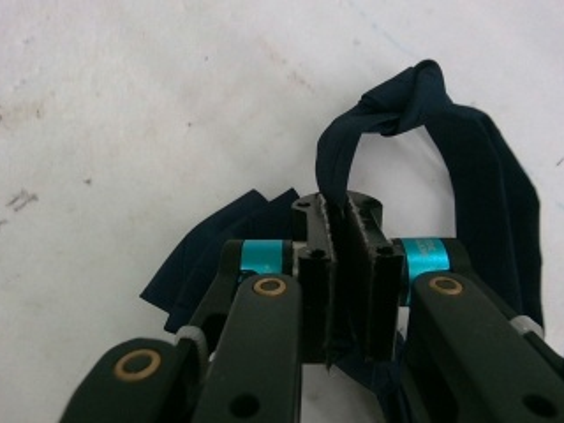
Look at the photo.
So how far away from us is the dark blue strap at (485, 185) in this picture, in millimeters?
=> Somewhere near 113 mm.
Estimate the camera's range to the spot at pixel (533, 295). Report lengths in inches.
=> Around 4.6 in.
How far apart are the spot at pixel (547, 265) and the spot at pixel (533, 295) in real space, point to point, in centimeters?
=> Best guess: 2.0 cm.
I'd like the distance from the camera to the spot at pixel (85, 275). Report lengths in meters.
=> 0.122 m from the camera.
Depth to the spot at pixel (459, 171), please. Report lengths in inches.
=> Its depth is about 5.0 in.
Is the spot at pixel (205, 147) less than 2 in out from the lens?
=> no
